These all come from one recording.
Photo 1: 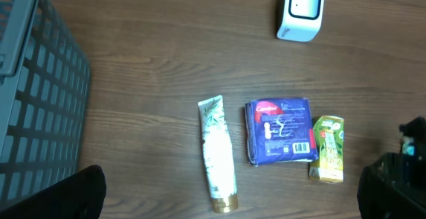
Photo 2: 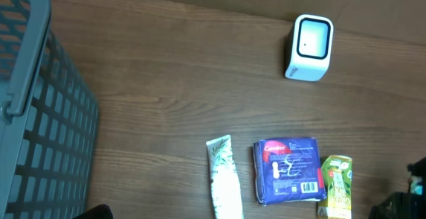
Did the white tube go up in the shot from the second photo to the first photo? yes
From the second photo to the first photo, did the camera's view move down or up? down
